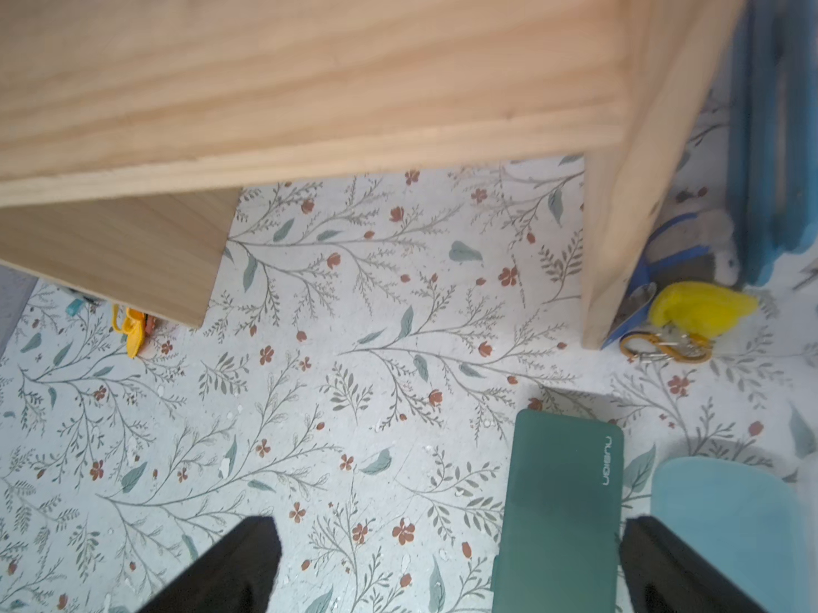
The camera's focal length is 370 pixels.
Laterally, the dark green case at (x=556, y=531) lies away from the gripper tips by 6.4 centimetres to the right.
Along the tool axis, the dark green case at (x=556, y=531) sits beyond the tool tip by 8.9 centimetres.
